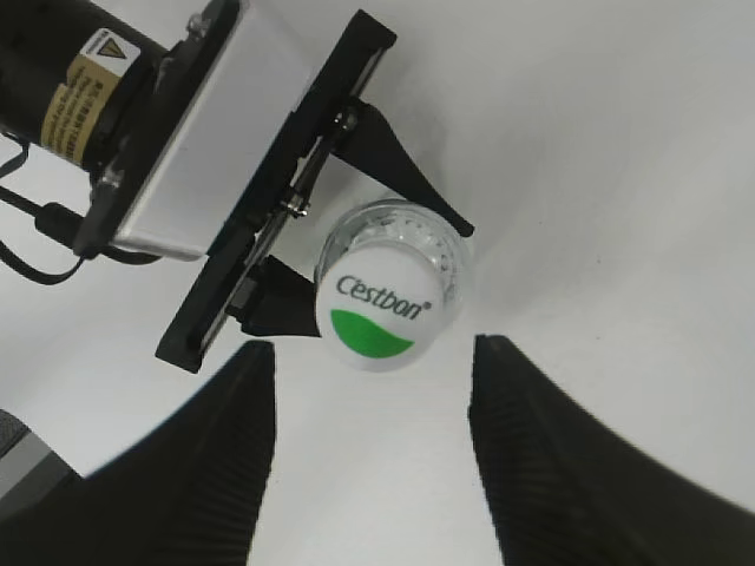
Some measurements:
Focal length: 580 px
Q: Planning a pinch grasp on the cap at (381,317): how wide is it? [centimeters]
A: To fit around the cap at (381,317), the fingers should spread 3.0 centimeters.
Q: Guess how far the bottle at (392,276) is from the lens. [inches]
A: From where the picture was taken, the bottle at (392,276) is about 5.1 inches away.
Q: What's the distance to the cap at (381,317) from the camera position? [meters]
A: The cap at (381,317) has a depth from the camera of 0.131 meters.
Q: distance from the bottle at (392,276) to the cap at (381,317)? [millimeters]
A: The bottle at (392,276) and the cap at (381,317) are 10 millimeters apart.
